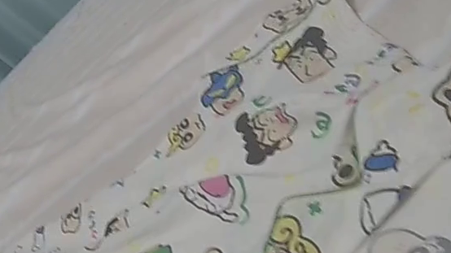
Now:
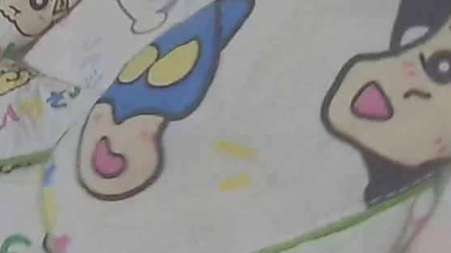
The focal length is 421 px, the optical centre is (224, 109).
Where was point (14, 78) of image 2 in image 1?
out of view
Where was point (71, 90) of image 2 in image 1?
out of view
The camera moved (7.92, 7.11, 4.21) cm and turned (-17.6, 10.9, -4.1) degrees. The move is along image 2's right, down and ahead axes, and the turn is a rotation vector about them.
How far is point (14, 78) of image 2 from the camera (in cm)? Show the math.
Match in image 1: out of view, so can't triangulate
Depth by eye ≈ 16.4 cm
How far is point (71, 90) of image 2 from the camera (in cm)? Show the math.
Match in image 1: out of view, so can't triangulate
Depth by eye ≈ 15.0 cm
